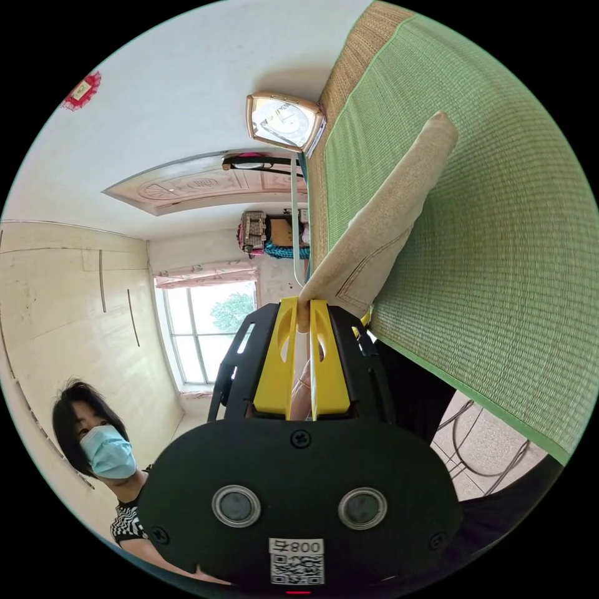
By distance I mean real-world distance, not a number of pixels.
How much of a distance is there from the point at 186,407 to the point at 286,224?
493.4cm

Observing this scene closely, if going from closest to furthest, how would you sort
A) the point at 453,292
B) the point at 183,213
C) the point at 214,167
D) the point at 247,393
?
1. the point at 247,393
2. the point at 453,292
3. the point at 214,167
4. the point at 183,213

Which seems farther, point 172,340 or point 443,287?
point 172,340

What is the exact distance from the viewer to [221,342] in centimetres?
368.1

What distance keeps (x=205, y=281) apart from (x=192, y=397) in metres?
2.886

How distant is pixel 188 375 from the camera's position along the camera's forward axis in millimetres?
3736

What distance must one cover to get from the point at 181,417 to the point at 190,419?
284 mm

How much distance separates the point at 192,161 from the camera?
3.198 ft

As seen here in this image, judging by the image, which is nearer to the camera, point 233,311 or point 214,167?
point 214,167

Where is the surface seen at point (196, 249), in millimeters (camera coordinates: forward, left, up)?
(3043, 2115, 1075)

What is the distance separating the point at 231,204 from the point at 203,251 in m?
1.483

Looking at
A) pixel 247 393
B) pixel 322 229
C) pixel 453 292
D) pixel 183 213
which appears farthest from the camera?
pixel 183 213

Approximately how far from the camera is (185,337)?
11.565ft

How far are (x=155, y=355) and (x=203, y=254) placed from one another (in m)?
2.490

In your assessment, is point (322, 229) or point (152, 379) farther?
point (152, 379)

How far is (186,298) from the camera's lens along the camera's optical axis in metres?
3.362

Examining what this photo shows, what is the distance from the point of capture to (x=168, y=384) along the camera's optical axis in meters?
3.252

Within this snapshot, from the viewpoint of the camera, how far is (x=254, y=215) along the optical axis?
2323mm

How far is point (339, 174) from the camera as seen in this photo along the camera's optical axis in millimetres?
555

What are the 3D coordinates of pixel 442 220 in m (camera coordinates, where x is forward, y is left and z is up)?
(0.196, -0.212, 0.125)

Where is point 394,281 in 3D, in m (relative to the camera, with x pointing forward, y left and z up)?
(0.335, -0.192, 0.046)

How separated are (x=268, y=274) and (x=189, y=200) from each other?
1957 mm

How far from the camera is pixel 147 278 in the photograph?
2918 millimetres
